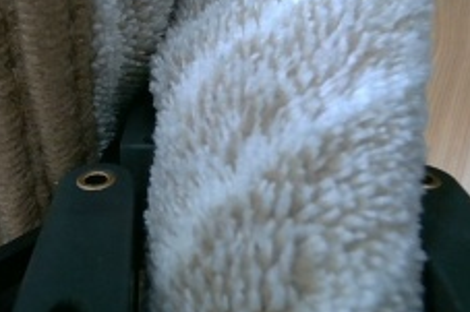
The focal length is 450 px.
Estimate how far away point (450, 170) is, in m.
0.17
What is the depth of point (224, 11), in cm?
7.9
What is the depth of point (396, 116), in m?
0.06
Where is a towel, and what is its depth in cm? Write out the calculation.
Pixel: (290, 65)
Edges: (157, 118), (422, 123)
Apparent size = sqrt((422 - 157)^2 + (123 - 118)^2) = 265 px
True size: about 4.4 cm
Depth = focal length * true size / apparent size = 450 * 4.4 / 265 = 7.5 cm
